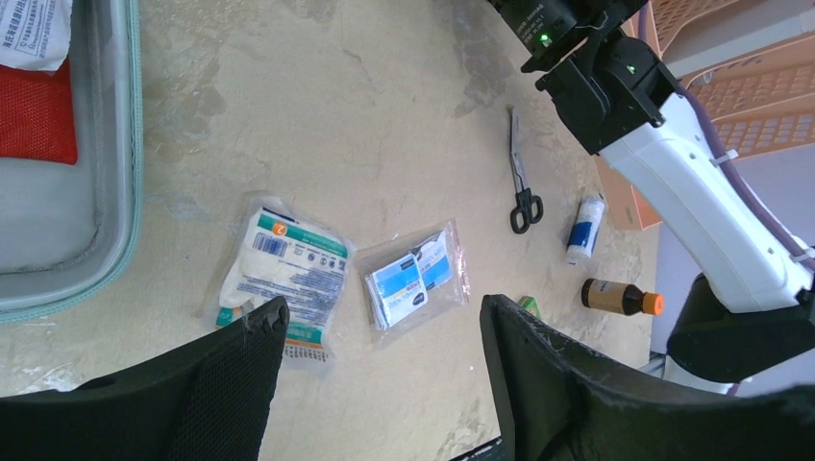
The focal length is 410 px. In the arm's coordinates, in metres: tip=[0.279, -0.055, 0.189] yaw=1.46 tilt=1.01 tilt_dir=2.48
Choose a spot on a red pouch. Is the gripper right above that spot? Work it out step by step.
Red pouch: at (37, 136)
Spot straight below the gripper: (240, 266)
Offset right in the image ≈ -0.100 m
Offset up in the image ≈ 0.070 m
Image right, in the arm's axes = (cos(yaw), sin(yaw)) = (cos(1.46), sin(1.46)) = (0.111, 0.994)
Image up, in the arm's axes = (-sin(yaw), cos(yaw)) = (-0.994, 0.111)
Move = offset right * image right + offset up * image up = -0.100 * (0.111, 0.994) + 0.070 * (-0.994, 0.111) = (-0.081, -0.092) m
Target = tip + move = (0.279, -0.055) + (-0.081, -0.092) = (0.198, -0.147) m
Length of the move = sqrt((-0.081)^2 + (-0.092)^2) = 0.123 m
Lined up (within 0.02 m)? 0.123 >= 0.02, so no
